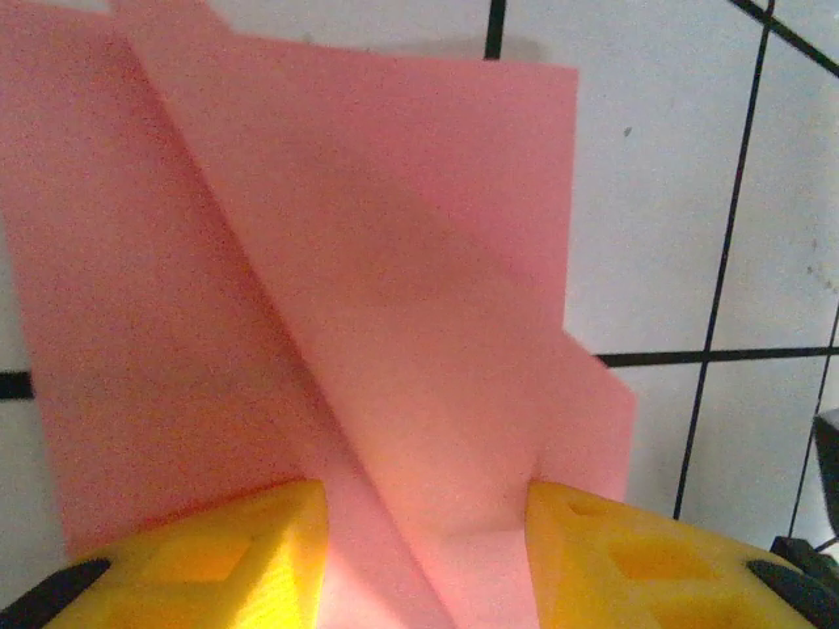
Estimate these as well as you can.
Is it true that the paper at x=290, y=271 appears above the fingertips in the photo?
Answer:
Yes.
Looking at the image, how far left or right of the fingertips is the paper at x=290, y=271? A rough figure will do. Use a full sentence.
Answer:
The TCP must translate sideways to align with the paper at x=290, y=271, by 2 centimetres left.
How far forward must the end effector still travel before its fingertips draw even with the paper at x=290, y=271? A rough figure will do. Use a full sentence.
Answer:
In the pointing direction, the distance still to close between the jaws and the paper at x=290, y=271 is 1 centimetre.
